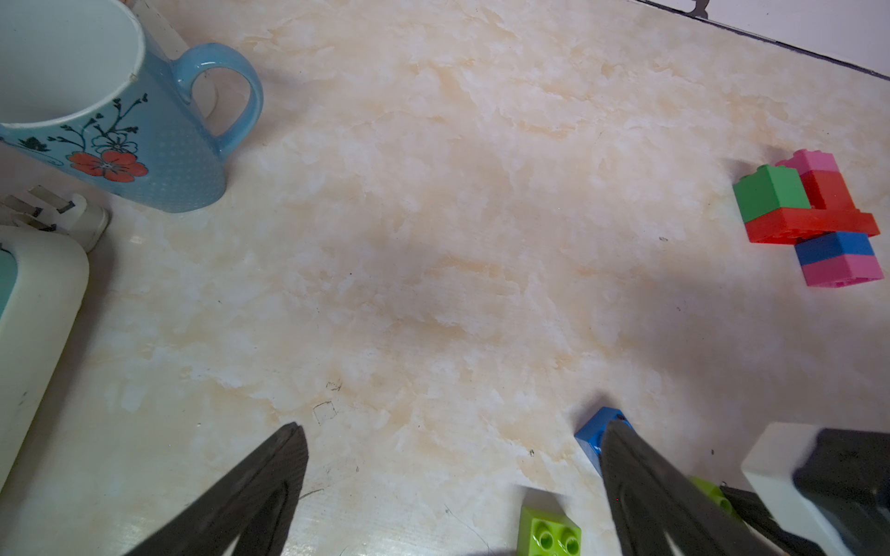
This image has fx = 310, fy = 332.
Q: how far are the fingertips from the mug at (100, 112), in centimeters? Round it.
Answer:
The separation between the fingertips and the mug at (100, 112) measures 20 cm.
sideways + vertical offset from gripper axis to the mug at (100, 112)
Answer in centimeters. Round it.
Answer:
The sideways and vertical offset from the gripper's axis to the mug at (100, 112) is 16 cm to the left and 8 cm up.
